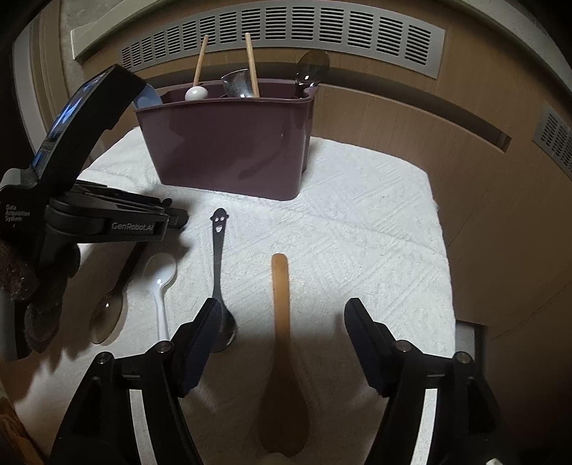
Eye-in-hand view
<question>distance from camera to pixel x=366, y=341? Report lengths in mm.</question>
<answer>Maybe 81mm.</answer>
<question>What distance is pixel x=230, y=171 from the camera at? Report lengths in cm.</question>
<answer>Looks like 21.1cm.</answer>
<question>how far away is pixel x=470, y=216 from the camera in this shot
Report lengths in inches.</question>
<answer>Approximately 12.0in.</answer>
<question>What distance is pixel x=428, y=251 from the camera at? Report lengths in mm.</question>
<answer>187mm, roughly.</answer>
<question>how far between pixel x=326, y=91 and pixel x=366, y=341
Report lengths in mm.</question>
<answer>~309mm</answer>
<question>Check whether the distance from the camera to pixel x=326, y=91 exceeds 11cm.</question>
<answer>yep</answer>
